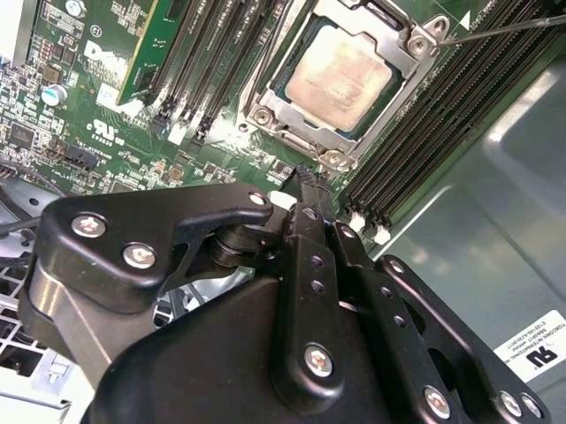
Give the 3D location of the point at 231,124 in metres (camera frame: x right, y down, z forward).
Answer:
(-0.027, -0.047, 0.191)

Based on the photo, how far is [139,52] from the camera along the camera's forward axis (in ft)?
0.457

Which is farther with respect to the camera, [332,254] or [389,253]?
[389,253]

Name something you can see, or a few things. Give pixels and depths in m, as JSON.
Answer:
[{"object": "cpu cover", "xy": [296, 119], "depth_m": 0.183}, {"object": "thin metal rod", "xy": [504, 29], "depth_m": 0.153}]

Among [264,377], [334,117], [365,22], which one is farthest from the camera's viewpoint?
[334,117]

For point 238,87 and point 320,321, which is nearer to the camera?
point 320,321

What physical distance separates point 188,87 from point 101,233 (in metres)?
0.127

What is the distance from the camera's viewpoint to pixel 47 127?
0.618ft

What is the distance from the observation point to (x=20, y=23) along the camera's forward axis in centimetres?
15.4

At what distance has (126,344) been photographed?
63mm

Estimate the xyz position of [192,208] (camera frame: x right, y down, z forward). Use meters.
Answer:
(-0.023, -0.001, 0.093)

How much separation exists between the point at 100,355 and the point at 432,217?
195 millimetres

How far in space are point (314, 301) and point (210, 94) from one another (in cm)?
13.7

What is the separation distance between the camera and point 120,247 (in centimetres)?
6.9

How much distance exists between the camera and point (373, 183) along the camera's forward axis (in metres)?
0.212

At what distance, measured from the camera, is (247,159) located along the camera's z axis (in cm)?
20.3

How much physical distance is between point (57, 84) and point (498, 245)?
0.757 feet

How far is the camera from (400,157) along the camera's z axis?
0.670 feet
